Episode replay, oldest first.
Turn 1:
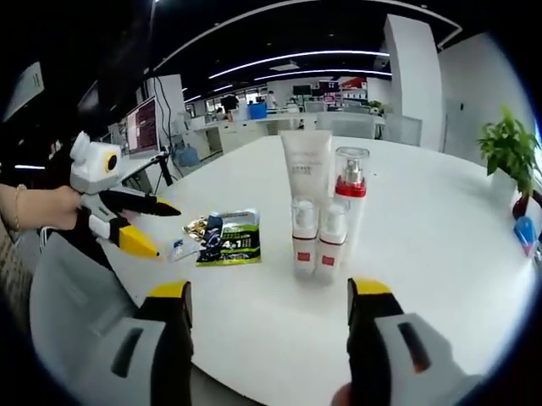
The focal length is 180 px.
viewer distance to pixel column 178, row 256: 30.0 centimetres.
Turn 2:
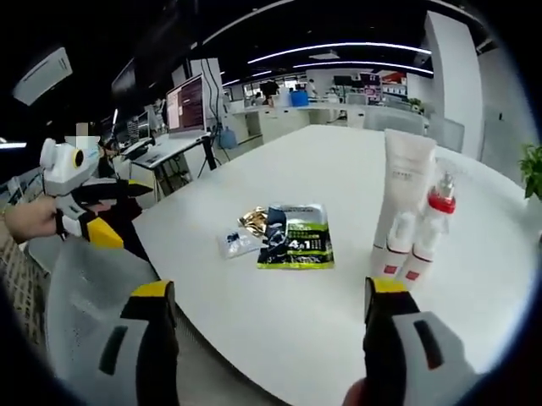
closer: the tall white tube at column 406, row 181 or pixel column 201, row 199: The tall white tube at column 406, row 181.
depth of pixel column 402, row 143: 13.8 centimetres.
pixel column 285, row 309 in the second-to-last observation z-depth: 19.7 centimetres.
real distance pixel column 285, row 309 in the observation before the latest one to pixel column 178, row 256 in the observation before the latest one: 22.4 centimetres.
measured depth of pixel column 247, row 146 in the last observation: 347.7 centimetres.
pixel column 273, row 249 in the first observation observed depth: 29.6 centimetres.
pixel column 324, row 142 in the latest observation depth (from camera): 73.7 centimetres.
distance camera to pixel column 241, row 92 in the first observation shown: 515.2 centimetres.
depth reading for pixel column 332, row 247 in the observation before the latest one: 18.0 centimetres.
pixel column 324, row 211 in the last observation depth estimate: 34.8 centimetres.
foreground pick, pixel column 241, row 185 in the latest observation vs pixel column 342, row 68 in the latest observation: Pixel column 241, row 185 in the latest observation.
